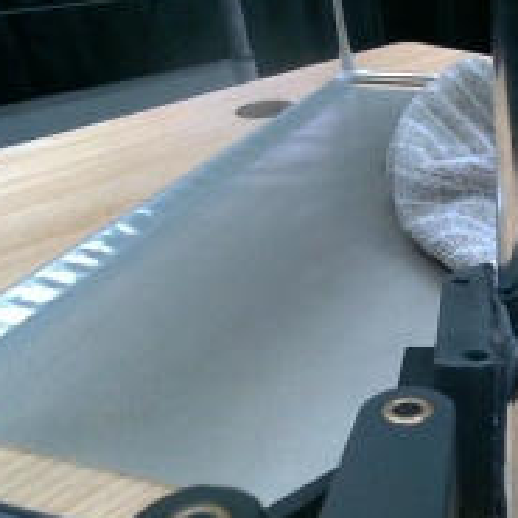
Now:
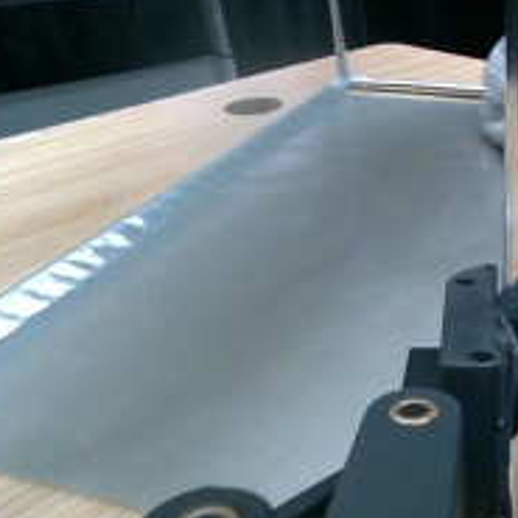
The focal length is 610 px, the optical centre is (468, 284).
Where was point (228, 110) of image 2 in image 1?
[239, 113]
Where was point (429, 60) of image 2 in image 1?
[447, 59]
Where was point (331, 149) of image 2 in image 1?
[344, 153]
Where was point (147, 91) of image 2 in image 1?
[169, 94]
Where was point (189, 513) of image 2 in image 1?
on the gripper
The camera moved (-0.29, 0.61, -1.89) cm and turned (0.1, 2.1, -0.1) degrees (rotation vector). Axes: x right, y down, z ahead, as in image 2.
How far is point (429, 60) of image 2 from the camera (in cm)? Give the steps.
In image 1: (447, 59)
Lens distortion: small
Corrected for the turn = (447, 59) rotated by (-0.1, -2.1, 0.1) degrees = (425, 60)
Shift in x = 425 − 429 = -4 px, too small to triangulate
Depth by eye ≈ 67.6 cm
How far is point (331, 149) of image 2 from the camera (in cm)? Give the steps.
In image 1: (344, 153)
Lens distortion: small
Corrected for the turn = (344, 153) rotated by (-0.1, -2.1, 0.1) degrees = (321, 153)
Shift in x = 321 − 331 = -10 px
Pixels from centre = 321 − 468 = -147 px
Depth = (focal length × move right − pixels from centre × move ahead) ÷ shift = (610 × (-0.29) − (-147) × (-1.89)) ÷ (-10) = (-176.9 − 277.83) ÷ (-10) = -454.73 ÷ (-10) = 45.5 cm
